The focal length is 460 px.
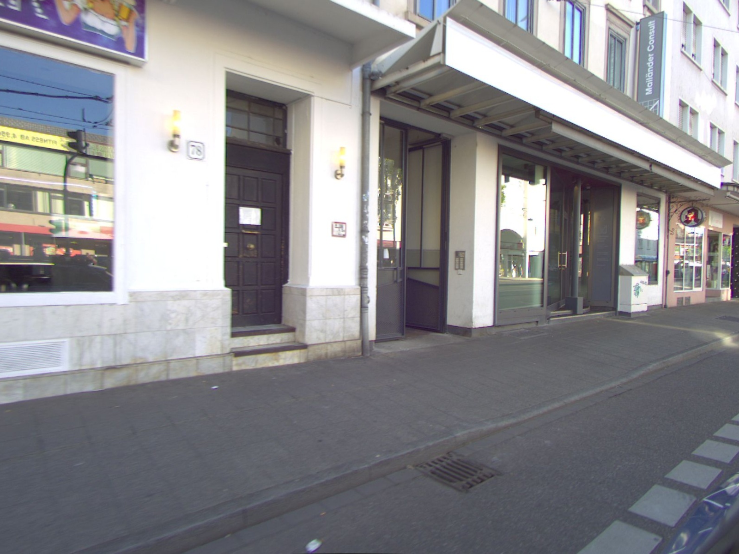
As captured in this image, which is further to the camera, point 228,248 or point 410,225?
point 410,225

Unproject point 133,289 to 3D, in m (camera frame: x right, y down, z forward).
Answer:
(-2.41, 0.12, 4.58)

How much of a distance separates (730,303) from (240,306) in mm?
18010

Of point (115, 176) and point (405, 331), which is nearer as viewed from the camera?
point (115, 176)

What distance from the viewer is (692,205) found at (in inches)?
565

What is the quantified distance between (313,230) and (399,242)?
2.29 meters

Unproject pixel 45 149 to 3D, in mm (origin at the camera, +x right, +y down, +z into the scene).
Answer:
(-6281, -2383, 8600)

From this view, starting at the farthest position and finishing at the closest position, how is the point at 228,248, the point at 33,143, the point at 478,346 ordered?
the point at 33,143 > the point at 478,346 > the point at 228,248

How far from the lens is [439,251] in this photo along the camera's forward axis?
29.5ft

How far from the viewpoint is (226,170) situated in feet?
18.8

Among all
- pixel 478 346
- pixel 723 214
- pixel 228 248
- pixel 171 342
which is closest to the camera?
pixel 171 342

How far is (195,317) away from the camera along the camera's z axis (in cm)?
498

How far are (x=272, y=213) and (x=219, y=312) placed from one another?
1.66m

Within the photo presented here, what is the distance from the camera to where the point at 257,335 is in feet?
18.9

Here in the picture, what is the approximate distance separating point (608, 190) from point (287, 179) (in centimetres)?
987

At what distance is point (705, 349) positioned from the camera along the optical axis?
29.1 ft

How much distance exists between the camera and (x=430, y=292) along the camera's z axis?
910 cm

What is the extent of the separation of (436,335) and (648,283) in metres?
7.92

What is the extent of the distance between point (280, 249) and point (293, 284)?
0.54m

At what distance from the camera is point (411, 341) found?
24.8ft

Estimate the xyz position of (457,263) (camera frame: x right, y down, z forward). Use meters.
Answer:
(1.62, -0.24, 8.61)

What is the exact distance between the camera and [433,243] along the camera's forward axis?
358 inches

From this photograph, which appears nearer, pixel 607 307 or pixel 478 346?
pixel 478 346
